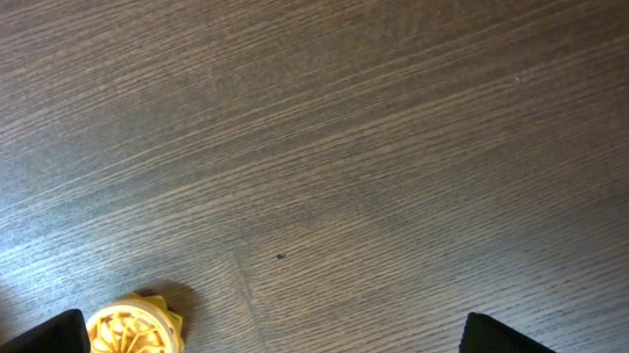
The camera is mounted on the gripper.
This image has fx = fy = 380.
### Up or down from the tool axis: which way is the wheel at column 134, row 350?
Down

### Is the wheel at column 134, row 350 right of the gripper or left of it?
Left

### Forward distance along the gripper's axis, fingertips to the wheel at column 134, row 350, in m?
Around 0.072 m

